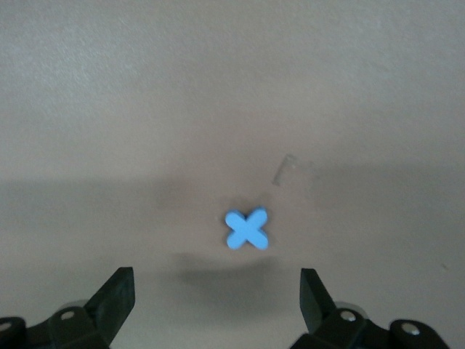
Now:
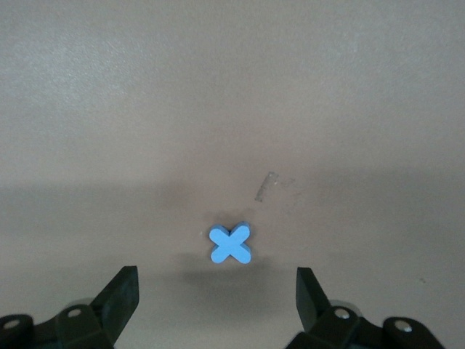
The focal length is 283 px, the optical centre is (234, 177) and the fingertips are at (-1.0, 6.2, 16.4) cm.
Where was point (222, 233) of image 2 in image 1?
[239, 217]
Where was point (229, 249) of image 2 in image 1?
[246, 234]
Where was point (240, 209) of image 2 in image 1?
[257, 193]
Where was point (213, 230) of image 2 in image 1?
[229, 214]
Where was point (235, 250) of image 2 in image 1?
[252, 236]
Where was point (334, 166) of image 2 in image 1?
[354, 148]
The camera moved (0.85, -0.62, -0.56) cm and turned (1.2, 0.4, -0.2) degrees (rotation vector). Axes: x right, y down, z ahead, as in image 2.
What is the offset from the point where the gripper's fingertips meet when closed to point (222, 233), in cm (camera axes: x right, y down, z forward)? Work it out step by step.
Same point in image 1: (239, 217)
Lens distortion: small
With the camera's turn undone = (239, 217) rotated by (-1.2, -0.4, 0.2) degrees = (237, 223)
Disparity in x = 237 - 222 = 15 px
Pixels from centre = 237 - 234 = 3 px
Depth = (focal length × move right - pixels from centre × move ahead) / disparity = (283 × 0.85 - 3 × (-0.56)) / 15 = (240.55 - (-1.68)) / 15 = 242.23 / 15 = 16.1 cm
Right of the camera = (x - centre x) × depth / focal length = (222 - 234) × 16.1 / 283 = -0.7 cm
Down from the camera = (y - centre y) × depth / focal length = (233 - 177) × 16.1 / 283 = 3.2 cm
Offset = (right, down, depth) - fingertips = (-0.7, 3.2, 16.1) - (-1.0, 6.2, 16.4) = (0.3, -3.0, -0.3) cm
Would the fingertips close on that exact spot? no
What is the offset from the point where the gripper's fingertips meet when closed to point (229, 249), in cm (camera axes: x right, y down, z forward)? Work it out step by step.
Same point in image 1: (246, 234)
Lens distortion: small
With the camera's turn undone = (246, 234) rotated by (-1.2, -0.4, 0.2) degrees = (244, 240)
Disparity in x = 244 - 229 = 15 px
Pixels from centre = 244 - 234 = 10 px
Depth = (focal length × move right - pixels from centre × move ahead) / disparity = (283 × 0.85 - 10 × (-0.56)) / 15 = (240.55 - (-5.6)) / 15 = 246.15 / 15 = 16.4 cm
Right of the camera = (x - centre x) × depth / focal length = (229 - 234) × 16.4 / 283 = -0.3 cm
Down from the camera = (y - centre y) × depth / focal length = (249 - 177) × 16.4 / 283 = 4.2 cm
Offset = (right, down, depth) - fingertips = (-0.3, 4.2, 16.4) - (-1.0, 6.2, 16.4) = (0.7, -2.0, 0.0) cm
Would the fingertips close on that exact spot? no
